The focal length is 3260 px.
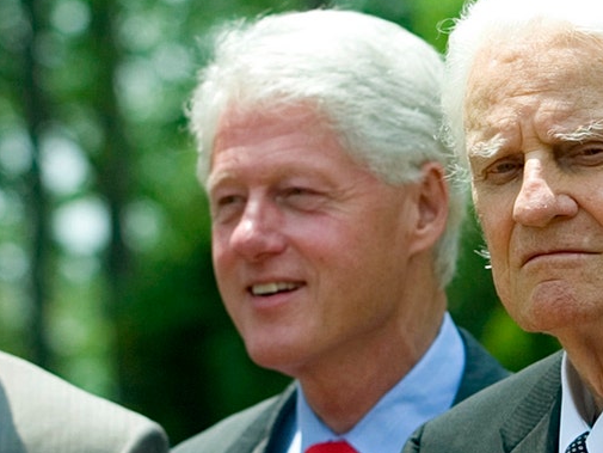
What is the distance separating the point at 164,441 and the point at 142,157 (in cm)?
4794

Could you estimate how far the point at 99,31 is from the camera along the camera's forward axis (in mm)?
44431

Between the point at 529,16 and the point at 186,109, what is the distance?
3.42 metres

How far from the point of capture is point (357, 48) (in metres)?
8.50

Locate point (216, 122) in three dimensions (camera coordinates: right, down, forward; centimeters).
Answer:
(-22, -27, 855)

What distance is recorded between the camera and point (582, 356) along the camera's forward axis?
20.9 feet

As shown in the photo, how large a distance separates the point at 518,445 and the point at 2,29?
124 ft

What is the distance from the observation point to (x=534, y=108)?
242 inches

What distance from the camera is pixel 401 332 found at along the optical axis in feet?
28.0

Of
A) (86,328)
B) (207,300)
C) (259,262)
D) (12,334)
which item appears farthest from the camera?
(86,328)

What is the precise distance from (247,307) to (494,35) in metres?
2.08

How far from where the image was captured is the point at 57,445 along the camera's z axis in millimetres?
8251

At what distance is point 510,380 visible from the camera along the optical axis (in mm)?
7188

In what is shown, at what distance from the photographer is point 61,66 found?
2021 inches

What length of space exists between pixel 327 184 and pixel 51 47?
39.7 meters

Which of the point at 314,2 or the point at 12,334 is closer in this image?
the point at 314,2

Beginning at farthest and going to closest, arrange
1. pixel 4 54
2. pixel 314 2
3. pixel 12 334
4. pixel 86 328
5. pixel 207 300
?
pixel 86 328
pixel 12 334
pixel 4 54
pixel 314 2
pixel 207 300

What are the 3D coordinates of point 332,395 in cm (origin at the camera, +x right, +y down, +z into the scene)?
(8, 43, 838)

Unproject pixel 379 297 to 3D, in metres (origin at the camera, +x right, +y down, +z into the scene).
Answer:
(0.20, 0.18, 8.39)

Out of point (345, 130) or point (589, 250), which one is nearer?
point (589, 250)

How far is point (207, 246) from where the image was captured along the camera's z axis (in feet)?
75.8

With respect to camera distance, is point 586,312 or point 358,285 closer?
point 586,312

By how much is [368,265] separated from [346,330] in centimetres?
19
